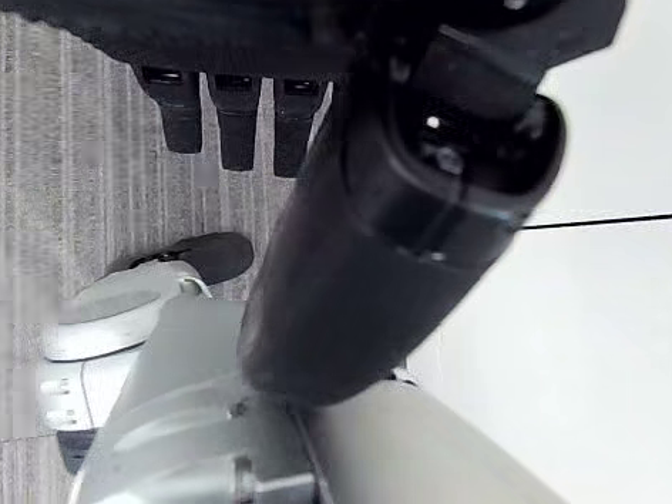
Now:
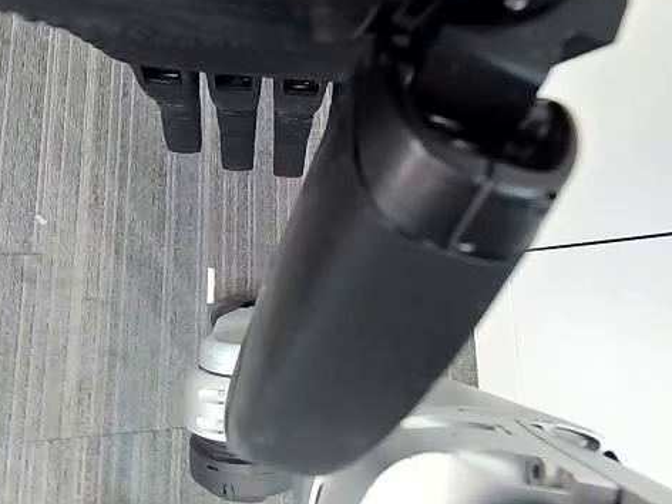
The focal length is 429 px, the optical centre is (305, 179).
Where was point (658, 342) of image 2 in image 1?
[568, 331]
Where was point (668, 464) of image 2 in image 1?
[575, 455]
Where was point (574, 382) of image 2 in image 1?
[493, 364]
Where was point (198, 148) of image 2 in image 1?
on the gripper
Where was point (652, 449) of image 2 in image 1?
[561, 437]
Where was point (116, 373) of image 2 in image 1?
[15, 376]
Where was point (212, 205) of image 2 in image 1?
[118, 191]
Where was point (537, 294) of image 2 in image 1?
hidden
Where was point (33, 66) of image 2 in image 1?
out of view
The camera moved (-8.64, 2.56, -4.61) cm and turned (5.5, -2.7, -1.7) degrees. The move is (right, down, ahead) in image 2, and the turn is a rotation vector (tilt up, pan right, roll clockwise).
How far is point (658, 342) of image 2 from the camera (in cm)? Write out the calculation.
Match in image 1: (568, 331)
Lens distortion: small
Corrected for the turn = (568, 331) rotated by (-5.5, 2.7, 1.7) degrees = (603, 394)
Disparity in x = 603 − 658 = -55 px
Pixels from centre = 603 − 305 = 298 px
Depth = (focal length × move right − pixels from centre × move ahead) ÷ disparity = (429 × (-8.64) − 298 × (-4.61)) ÷ (-55) = (-3706.56 − (-1373.78)) ÷ (-55) = -2332.78 ÷ (-55) = 42.4 cm
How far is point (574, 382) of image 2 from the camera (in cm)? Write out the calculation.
Match in image 1: (493, 364)
Lens distortion: small
Corrected for the turn = (493, 364) rotated by (-5.5, 2.7, 1.7) degrees = (521, 426)
Disparity in x = 521 − 574 = -53 px
Pixels from centre = 521 − 305 = 216 px
Depth = (focal length × move right − pixels from centre × move ahead) ÷ disparity = (429 × (-8.64) − 216 × (-4.61)) ÷ (-53) = (-3706.56 − (-995.76)) ÷ (-53) = -2710.8 ÷ (-53) = 51.1 cm
